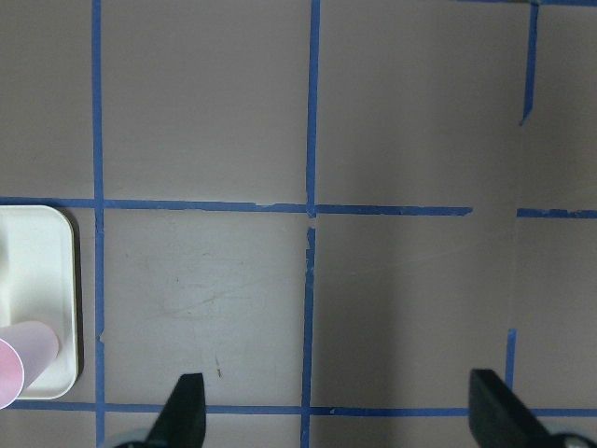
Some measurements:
[request] how far left or right do the fingers have to go to be in line with the cup
(1) left: 29.3 cm
(2) right: 29.3 cm
[reply] (1)
[request] What forward advance puts the fingertips level with the cup?
(1) 27.0 cm
(2) 10.8 cm
(3) 42.5 cm
(4) 17.1 cm
[reply] (1)
